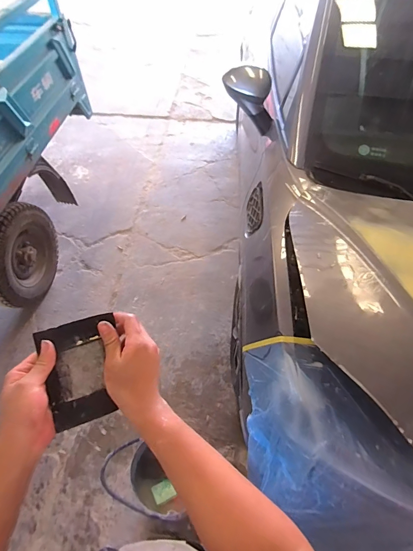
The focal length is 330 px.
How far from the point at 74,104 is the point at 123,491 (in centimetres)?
222.5

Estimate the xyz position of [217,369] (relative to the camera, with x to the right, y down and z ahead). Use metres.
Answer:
(0.061, 0.506, 1.787)

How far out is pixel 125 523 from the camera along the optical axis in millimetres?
1372

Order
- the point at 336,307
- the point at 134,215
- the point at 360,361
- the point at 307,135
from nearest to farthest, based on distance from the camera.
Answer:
the point at 360,361
the point at 336,307
the point at 307,135
the point at 134,215

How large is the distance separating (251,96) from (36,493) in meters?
1.912

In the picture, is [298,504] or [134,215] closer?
[298,504]

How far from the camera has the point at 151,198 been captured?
2640 mm

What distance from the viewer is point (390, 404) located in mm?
673

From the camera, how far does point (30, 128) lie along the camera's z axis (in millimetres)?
1719

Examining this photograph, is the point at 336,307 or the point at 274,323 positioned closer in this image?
the point at 336,307

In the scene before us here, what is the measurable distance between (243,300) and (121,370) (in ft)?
2.380

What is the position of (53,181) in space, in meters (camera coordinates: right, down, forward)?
(-1.004, -0.618, 2.172)

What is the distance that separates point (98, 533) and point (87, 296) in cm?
122.7

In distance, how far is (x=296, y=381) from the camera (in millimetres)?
863

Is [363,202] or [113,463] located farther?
[113,463]

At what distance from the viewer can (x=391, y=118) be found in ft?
7.065

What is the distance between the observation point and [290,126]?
1.225m

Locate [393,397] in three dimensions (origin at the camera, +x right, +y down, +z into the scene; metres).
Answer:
(0.380, 0.248, 0.674)

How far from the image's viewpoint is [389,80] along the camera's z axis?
2.070m

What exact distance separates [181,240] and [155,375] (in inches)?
76.59

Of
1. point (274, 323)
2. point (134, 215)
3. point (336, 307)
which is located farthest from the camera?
point (134, 215)

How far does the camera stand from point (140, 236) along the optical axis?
2385mm

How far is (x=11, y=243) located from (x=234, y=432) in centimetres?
143.9
